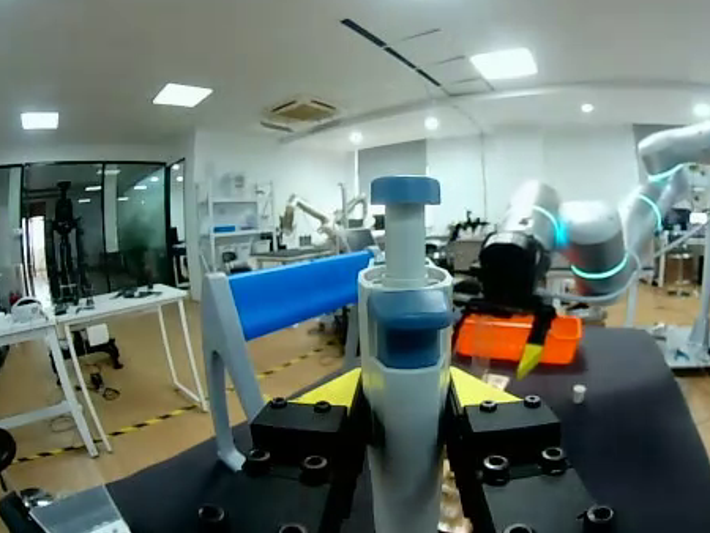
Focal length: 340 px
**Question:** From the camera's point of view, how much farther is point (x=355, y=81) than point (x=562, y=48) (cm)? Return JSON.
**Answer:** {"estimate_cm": 120}

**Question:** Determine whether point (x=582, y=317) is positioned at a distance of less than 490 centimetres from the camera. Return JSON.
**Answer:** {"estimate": true}

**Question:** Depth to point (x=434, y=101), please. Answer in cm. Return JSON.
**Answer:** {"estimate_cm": 391}

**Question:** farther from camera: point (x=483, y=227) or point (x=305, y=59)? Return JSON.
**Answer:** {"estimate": "point (x=483, y=227)"}

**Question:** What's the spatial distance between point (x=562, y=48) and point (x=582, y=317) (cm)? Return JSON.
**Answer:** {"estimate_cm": 245}

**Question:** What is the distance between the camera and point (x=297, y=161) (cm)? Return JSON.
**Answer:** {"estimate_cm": 580}

